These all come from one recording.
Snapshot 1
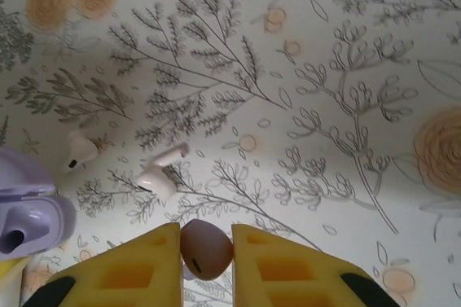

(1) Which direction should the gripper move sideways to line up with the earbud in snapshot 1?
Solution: left
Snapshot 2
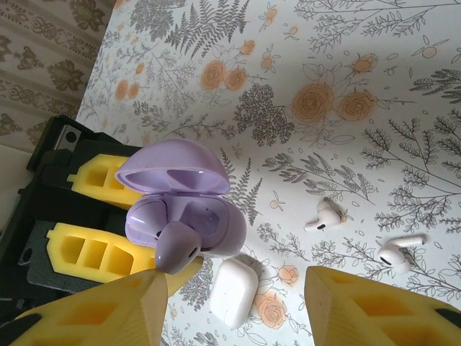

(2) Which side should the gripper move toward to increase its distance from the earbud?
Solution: left
